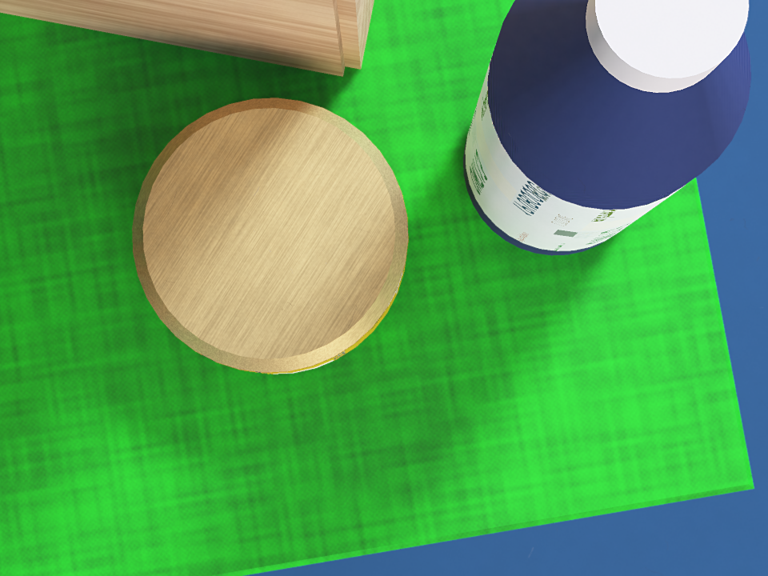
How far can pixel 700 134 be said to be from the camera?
315 mm

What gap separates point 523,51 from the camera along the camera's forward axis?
31.9cm

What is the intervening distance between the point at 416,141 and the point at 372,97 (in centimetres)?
2.1

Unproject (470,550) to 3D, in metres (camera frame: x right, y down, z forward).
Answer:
(0.072, 0.220, 1.176)

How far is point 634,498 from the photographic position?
0.46 m

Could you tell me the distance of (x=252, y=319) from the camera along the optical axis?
0.43 meters

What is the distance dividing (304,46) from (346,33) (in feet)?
0.06

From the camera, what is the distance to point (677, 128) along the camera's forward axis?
308 mm

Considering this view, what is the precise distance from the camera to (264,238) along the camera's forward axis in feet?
1.40

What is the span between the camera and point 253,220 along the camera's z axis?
42.8cm

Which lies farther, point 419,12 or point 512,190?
point 419,12

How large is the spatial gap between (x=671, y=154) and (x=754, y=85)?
93.6 cm

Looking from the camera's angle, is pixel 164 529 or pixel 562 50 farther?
pixel 164 529

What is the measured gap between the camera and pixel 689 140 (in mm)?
314

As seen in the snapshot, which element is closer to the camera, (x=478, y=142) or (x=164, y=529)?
(x=478, y=142)

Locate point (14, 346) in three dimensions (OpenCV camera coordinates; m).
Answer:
(-0.121, 0.019, 0.460)

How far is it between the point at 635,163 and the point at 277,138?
14.5 centimetres
